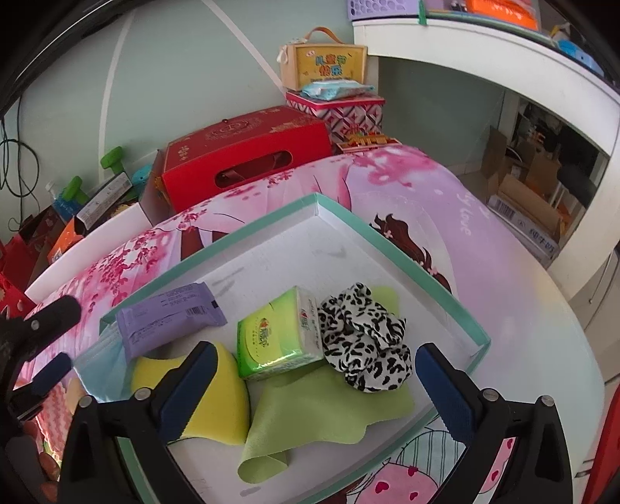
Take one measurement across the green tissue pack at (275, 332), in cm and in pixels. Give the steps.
Real size ≈ 4.7 cm
Opposite edges: (267, 303), (287, 371)
Size in pixels = √((287 - 267)² + (371 - 303)²) = 71 px
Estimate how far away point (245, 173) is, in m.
0.40
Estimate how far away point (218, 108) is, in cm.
48.8
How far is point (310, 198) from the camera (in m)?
0.26
